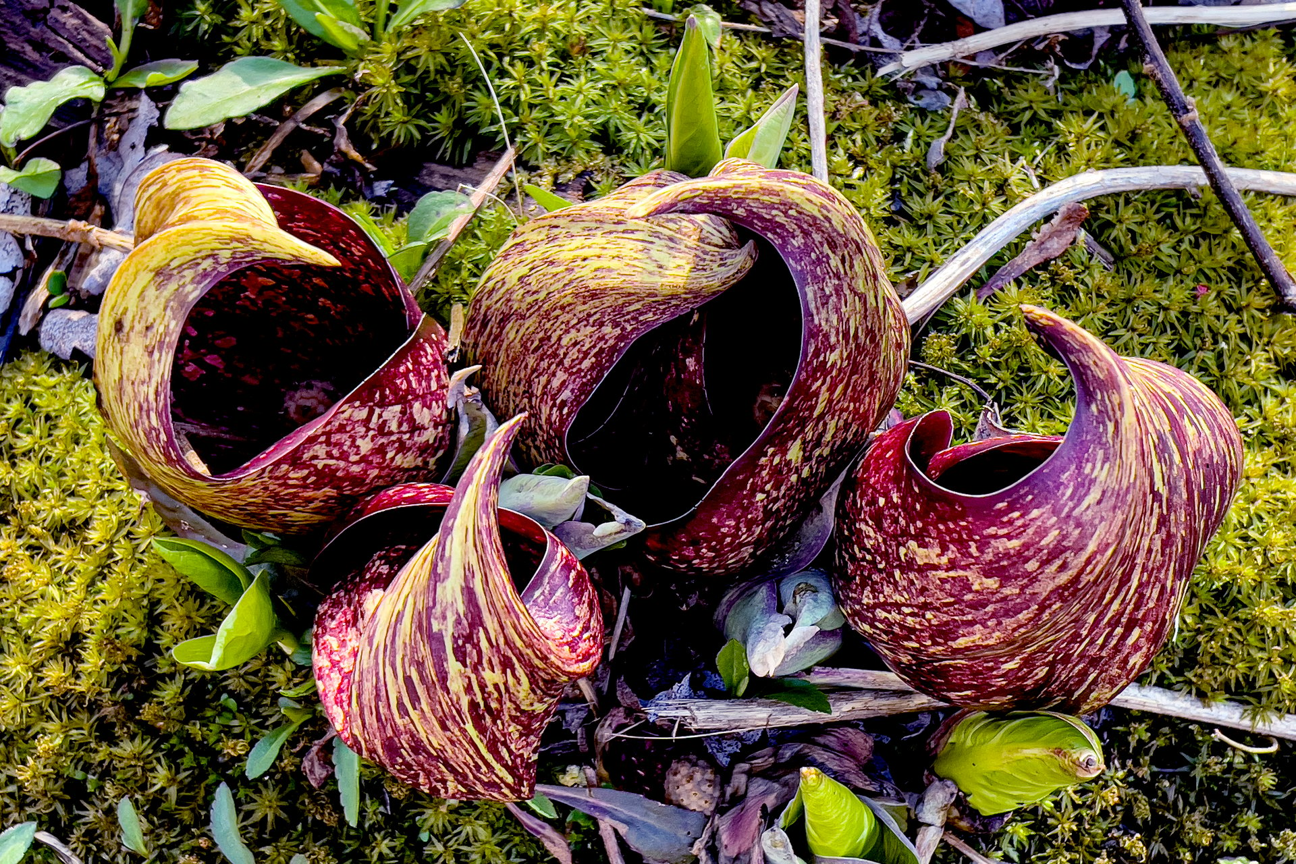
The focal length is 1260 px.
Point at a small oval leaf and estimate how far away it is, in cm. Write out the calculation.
Pixel: (237, 90)
Edges: (166, 114), (340, 66)
Apparent span = √((340 - 166)² + (114 - 66)²) = 180 px
Real span ≈ 3.9 cm
Distance from the camera = focal length · real span / apparent span = 1260 · 3.9 / 180 = 27.3 cm
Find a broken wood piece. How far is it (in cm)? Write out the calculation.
Pixel: (1039, 248)
Edges: (979, 300), (1087, 208)
Apparent span = √((1087 - 979)² + (300 - 208)²) = 142 px
Real span ≈ 3.3 cm
Distance from the camera = focal length · real span / apparent span = 1260 · 3.3 / 142 = 29.3 cm
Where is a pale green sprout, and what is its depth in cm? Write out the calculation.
Pixel: (1018, 758)
Edges: (932, 767), (1101, 749)
Apparent span = √((1101 - 932)² + (767 - 749)²) = 170 px
Real span ≈ 3.1 cm
Distance from the camera = focal length · real span / apparent span = 1260 · 3.1 / 170 = 23.0 cm
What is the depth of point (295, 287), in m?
0.24
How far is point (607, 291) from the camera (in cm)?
21.6
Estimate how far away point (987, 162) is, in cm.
29.8
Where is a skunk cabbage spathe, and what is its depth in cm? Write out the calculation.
Pixel: (694, 350)
Edges: (468, 322), (900, 377)
Apparent span = √((900 - 468)² + (377 - 322)²) = 435 px
Real span ≈ 7.7 cm
Distance from the camera = focal length · real span / apparent span = 1260 · 7.7 / 435 = 22.3 cm
